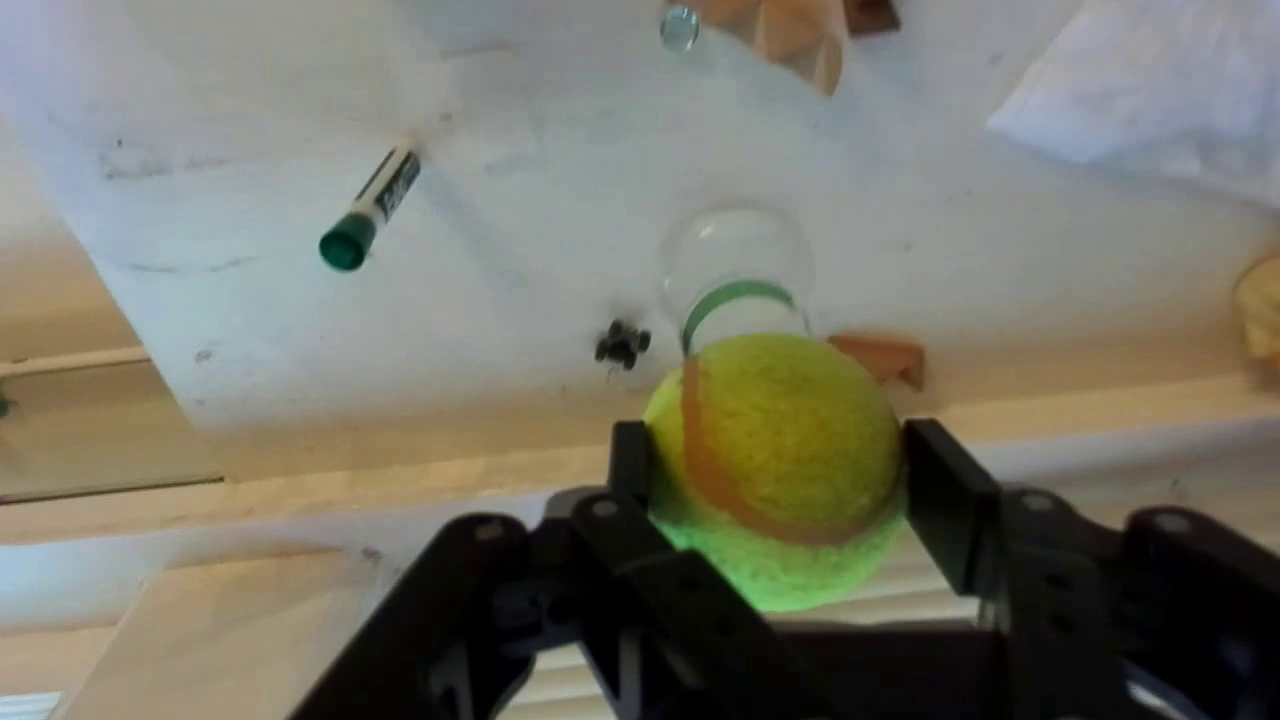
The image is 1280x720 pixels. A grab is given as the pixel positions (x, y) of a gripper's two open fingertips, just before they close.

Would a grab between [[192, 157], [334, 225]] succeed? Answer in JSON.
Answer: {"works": false, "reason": "finger_hits_object"}

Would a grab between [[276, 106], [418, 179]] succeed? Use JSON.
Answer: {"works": false, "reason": "misses"}

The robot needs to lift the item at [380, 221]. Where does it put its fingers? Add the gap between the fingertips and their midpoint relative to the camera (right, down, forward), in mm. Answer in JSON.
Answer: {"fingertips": [[321, 189], [405, 242]], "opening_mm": 40, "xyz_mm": [-123, -65, 320]}

